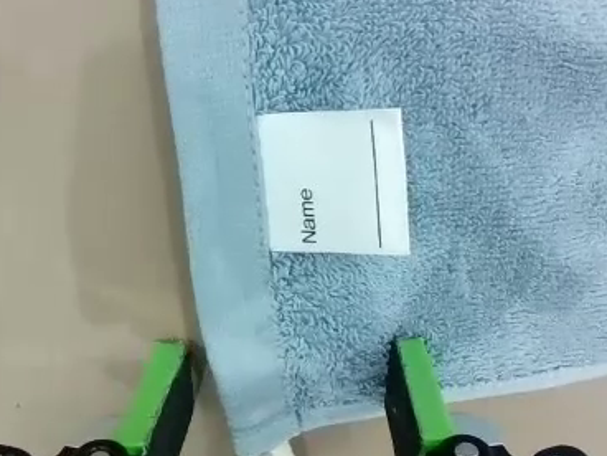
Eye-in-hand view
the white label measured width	3.1 cm.
